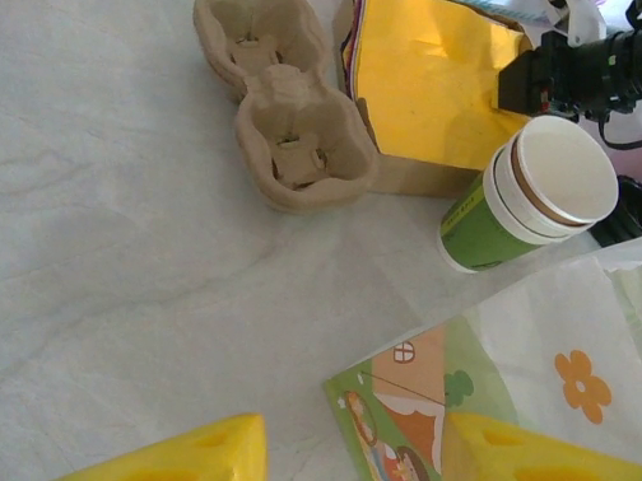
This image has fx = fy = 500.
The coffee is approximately 8cm in width.
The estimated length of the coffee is 15cm.
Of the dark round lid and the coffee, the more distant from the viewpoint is the dark round lid.
